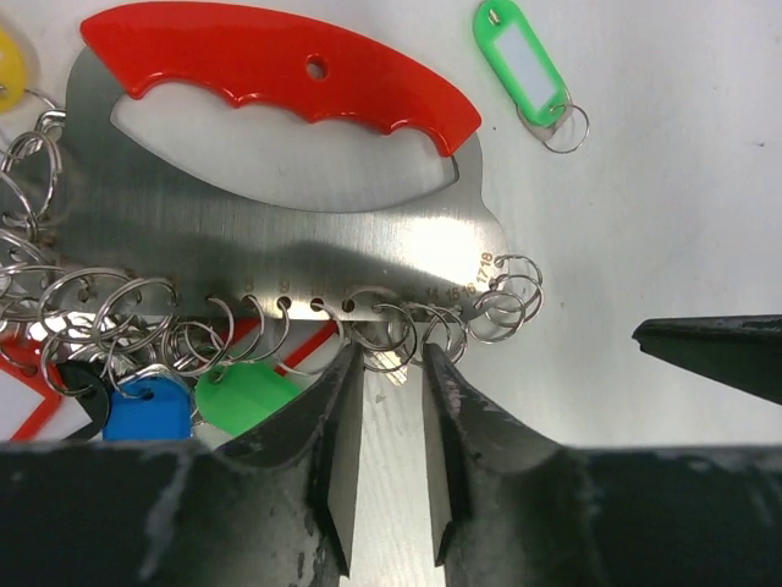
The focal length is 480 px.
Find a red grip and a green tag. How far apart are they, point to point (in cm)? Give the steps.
Red grip: pixel (248, 54), depth ≈ 13.3 cm
Green tag: pixel (237, 396), depth ≈ 13.6 cm
Gap across the image ≈ 9.7 cm
Depth gap = 13.6 - 13.3 = 0.3 cm
Total distance = √(gap across the image² + depth gap²) = √(9.7² + 0.3²) = 9.7 cm
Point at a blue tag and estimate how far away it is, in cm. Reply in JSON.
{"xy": [155, 416], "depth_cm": 12.8}
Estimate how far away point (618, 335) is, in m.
0.208
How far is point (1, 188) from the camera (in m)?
0.116
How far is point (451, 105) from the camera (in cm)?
16.0
